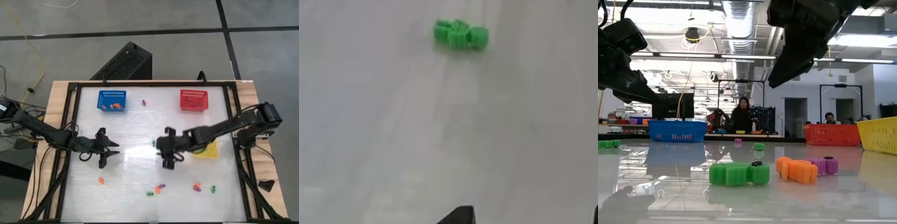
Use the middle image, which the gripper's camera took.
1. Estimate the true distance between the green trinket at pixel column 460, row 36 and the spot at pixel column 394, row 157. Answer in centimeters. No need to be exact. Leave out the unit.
10
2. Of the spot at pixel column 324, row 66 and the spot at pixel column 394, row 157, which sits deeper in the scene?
spot at pixel column 324, row 66
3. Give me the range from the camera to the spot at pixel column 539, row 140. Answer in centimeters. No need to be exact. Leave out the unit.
22
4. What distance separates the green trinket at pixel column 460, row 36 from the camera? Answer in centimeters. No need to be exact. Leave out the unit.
27
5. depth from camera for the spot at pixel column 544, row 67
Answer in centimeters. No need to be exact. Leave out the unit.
27
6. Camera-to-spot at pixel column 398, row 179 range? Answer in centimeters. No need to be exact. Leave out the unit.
20
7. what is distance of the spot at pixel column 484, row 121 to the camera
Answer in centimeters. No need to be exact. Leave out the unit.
23
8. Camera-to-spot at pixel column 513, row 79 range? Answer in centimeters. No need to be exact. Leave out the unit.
26
